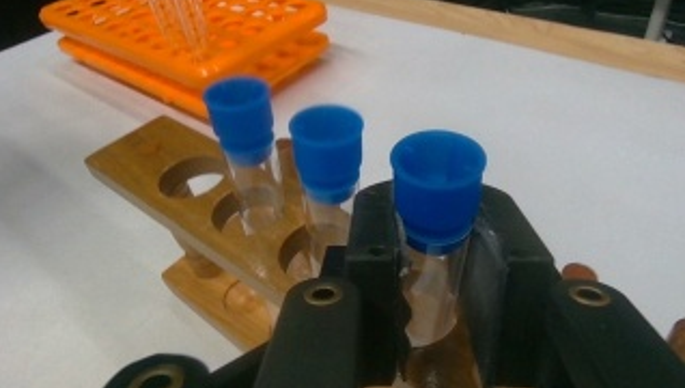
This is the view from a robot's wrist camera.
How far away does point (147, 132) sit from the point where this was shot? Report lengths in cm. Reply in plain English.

18.7 centimetres.

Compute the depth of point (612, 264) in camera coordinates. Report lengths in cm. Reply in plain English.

Point (612, 264) sits about 20.8 centimetres away.

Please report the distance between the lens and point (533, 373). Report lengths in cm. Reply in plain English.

Maybe 7.6 centimetres.

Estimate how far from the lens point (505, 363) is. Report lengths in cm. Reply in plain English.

7.6 centimetres, roughly.

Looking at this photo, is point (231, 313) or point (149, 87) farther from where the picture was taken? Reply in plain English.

I'd go with point (149, 87).

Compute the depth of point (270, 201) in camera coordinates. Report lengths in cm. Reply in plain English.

It's about 13.6 centimetres away.

